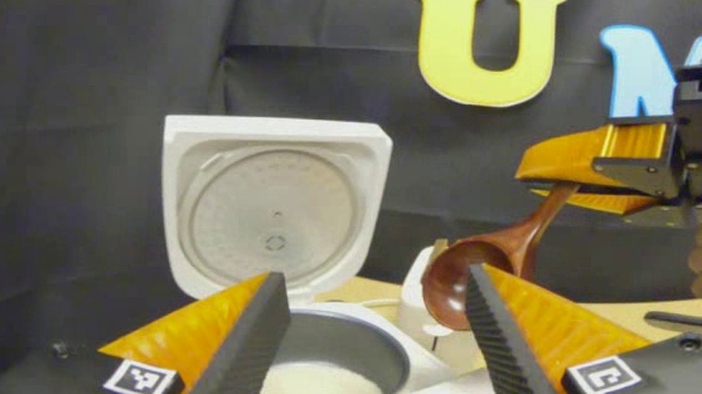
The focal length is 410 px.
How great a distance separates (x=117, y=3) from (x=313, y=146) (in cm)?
67.1

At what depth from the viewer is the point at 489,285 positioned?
0.460ft

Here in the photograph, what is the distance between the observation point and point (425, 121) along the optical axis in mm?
884

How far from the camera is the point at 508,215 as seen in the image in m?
0.868

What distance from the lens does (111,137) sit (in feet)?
2.555

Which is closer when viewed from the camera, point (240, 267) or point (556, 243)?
point (240, 267)

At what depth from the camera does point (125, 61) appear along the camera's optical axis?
753mm

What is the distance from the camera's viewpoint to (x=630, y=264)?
30.50 inches

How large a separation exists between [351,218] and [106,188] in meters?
0.617

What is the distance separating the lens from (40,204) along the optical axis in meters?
0.655

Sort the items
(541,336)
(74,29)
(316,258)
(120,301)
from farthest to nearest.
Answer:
1. (120,301)
2. (74,29)
3. (316,258)
4. (541,336)

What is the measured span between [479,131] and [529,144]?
0.388 feet

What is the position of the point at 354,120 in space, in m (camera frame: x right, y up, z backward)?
(0.008, 0.206, -0.939)

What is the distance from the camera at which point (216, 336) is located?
11.2cm

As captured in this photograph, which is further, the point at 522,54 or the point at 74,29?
the point at 522,54

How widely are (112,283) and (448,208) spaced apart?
0.828 m

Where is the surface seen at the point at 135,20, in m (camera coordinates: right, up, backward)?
(-0.504, 0.419, -0.737)
